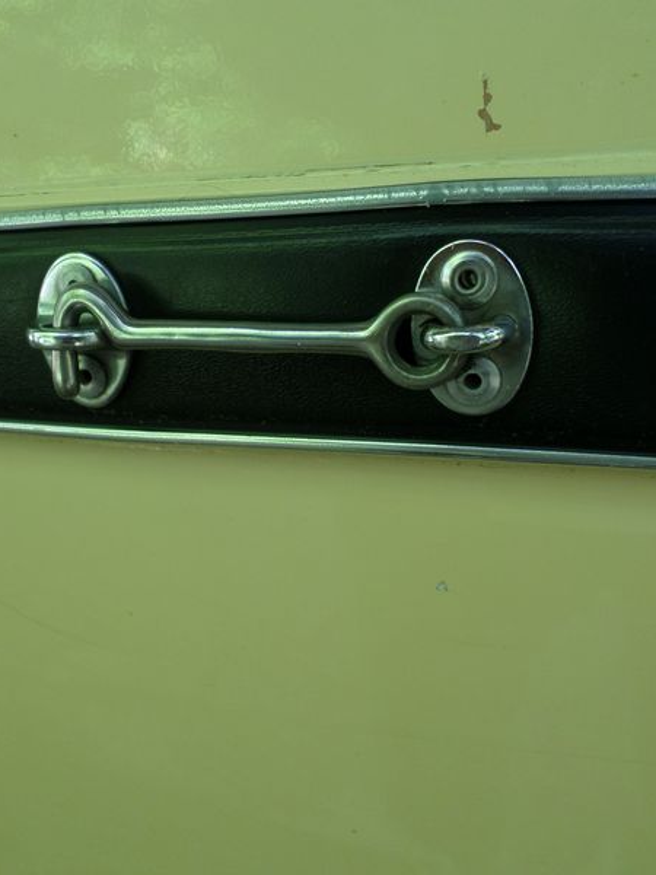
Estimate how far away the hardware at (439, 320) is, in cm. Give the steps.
Edge pixels: (28, 330), (532, 327)
True size ≈ 11.7 cm
Size in pixels = sqrt((532 - 28)^2 + (330 - 327)^2) = 504 px
Focal length ≈ 840 px
Depth = focal length * true size / size in pixels = 840 * 11.7 / 504 = 19.5 cm
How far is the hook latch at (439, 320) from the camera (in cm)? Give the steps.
Edge pixels: (30, 330), (532, 326)
True size ≈ 11.6 cm
Size in pixels = sqrt((532 - 30)^2 + (330 - 326)^2) = 502 px
Depth = focal length * true size / size in pixels = 840 * 11.6 / 502 = 19.4 cm
